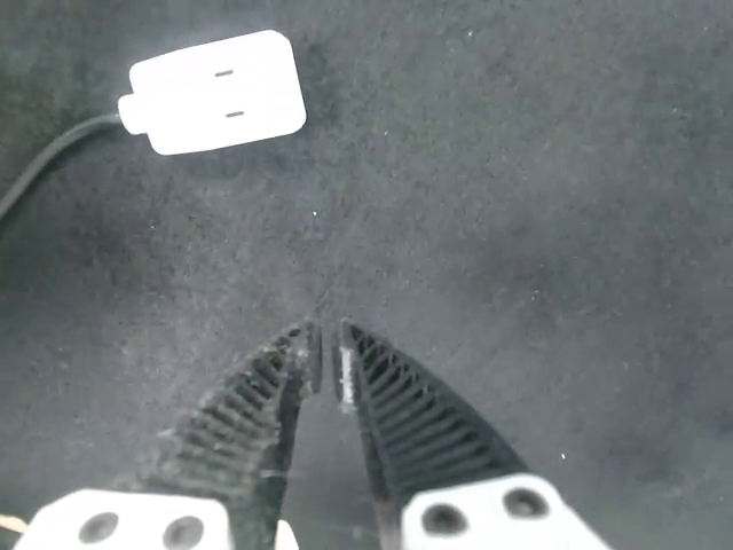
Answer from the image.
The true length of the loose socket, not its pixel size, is 2in.
